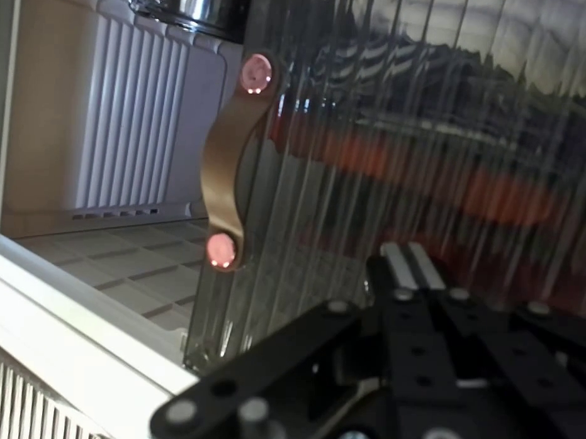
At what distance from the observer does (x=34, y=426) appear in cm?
30.1

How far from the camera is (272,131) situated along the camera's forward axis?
0.189m

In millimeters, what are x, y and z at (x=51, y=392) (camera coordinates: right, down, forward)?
(-144, 104, 285)

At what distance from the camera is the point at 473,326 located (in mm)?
112

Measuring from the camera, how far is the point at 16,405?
310 millimetres

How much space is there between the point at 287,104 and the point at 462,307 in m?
0.106

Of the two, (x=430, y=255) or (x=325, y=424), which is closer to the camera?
(x=325, y=424)

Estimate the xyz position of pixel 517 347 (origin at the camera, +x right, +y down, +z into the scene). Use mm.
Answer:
(48, 28, 97)

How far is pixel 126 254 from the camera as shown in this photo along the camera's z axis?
1.265ft

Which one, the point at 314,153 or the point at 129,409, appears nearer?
the point at 314,153

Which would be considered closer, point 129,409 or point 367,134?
point 367,134

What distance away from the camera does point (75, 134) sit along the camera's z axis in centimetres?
39.4

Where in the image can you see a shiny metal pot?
[216, 9]

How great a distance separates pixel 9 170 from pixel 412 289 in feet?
1.011

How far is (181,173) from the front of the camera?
51.8cm

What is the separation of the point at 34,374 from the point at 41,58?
213 millimetres

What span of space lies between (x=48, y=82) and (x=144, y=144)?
0.404 feet

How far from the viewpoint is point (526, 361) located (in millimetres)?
92
